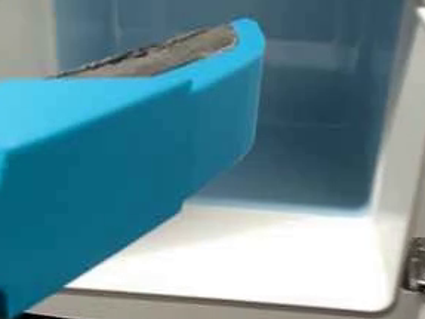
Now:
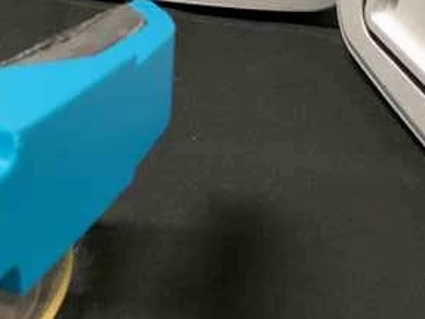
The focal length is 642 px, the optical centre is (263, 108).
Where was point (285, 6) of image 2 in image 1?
out of view
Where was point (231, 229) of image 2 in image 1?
out of view
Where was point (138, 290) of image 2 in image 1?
out of view
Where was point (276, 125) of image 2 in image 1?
out of view
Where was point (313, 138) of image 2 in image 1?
out of view
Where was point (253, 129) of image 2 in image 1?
out of view
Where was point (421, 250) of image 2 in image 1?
out of view
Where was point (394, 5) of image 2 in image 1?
out of view
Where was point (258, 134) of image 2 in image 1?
out of view
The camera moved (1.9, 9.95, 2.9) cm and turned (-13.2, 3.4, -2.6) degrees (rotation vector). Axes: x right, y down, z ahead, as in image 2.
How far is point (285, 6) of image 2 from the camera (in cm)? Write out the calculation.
In image 1: out of view, so can't triangulate
Estimated depth ≈ 35.5 cm
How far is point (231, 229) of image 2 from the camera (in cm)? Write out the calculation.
In image 1: out of view, so can't triangulate
Estimated depth ≈ 24.4 cm
